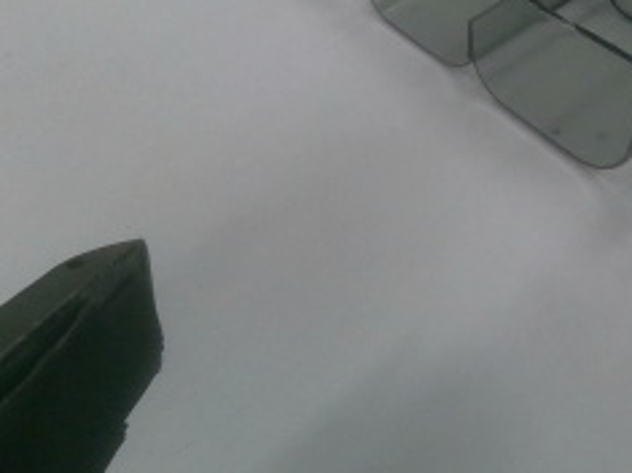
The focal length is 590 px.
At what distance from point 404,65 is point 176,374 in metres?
0.125

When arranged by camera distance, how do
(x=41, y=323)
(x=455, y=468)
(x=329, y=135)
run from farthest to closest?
(x=329, y=135) → (x=455, y=468) → (x=41, y=323)

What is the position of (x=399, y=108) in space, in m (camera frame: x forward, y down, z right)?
(0.191, -0.042, 0.028)

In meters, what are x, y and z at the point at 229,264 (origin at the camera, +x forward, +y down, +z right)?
(0.172, 0.008, -0.024)

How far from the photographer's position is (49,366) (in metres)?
0.069

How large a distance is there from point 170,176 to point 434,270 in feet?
0.304

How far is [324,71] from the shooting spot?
8.18 inches

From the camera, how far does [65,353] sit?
7.2cm

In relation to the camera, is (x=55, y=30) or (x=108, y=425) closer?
(x=108, y=425)

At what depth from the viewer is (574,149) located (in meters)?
0.163

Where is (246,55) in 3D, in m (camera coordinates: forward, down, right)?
(0.221, -0.068, -0.026)

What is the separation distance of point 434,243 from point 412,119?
0.047 metres

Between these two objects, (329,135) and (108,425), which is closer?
(108,425)

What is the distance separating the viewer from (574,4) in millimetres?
198

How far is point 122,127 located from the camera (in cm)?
21.3

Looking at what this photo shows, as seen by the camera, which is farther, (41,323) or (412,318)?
(412,318)

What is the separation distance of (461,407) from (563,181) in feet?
0.239

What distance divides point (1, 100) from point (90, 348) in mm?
193

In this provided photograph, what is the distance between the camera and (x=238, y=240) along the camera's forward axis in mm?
176

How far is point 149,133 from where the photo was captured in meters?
0.208

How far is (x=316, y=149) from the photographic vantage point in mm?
189

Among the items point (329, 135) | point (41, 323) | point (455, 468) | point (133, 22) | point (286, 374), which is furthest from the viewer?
point (133, 22)
